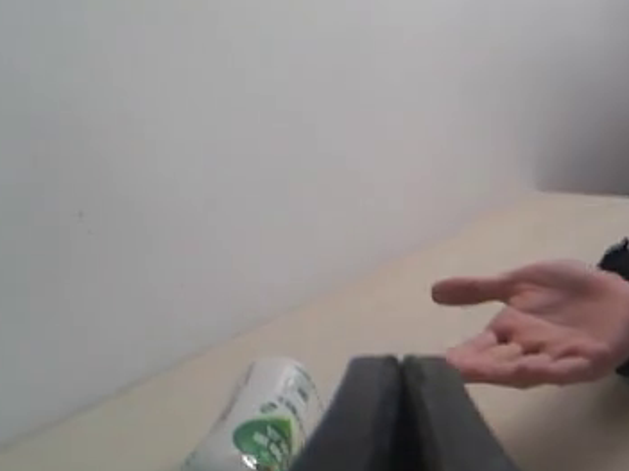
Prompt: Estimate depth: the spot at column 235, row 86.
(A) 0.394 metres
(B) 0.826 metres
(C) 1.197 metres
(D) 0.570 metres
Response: B

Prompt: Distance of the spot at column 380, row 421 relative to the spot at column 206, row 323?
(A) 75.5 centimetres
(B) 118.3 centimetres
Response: A

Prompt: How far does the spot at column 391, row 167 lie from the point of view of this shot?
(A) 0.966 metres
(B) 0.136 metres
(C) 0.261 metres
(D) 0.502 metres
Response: A

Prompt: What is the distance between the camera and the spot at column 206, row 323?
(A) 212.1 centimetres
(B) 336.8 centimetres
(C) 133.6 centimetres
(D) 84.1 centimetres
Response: D

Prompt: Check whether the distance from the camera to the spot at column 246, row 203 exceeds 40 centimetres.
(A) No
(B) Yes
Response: B

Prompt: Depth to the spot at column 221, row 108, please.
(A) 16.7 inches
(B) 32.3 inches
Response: B

